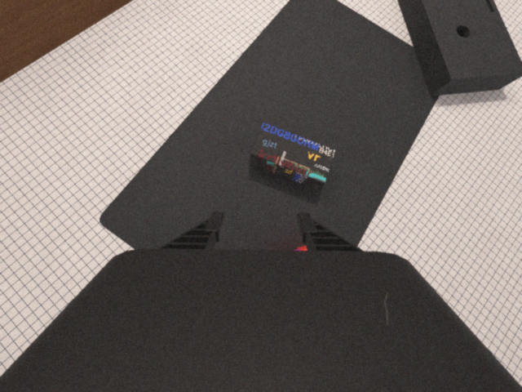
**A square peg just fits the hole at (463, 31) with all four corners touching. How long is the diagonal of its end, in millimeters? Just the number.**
19

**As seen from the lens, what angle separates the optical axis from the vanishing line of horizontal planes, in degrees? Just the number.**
78

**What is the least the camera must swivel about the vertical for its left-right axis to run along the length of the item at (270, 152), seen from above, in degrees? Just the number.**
21

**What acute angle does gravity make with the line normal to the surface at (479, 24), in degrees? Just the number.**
0

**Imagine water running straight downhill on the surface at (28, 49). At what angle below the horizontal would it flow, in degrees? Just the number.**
90

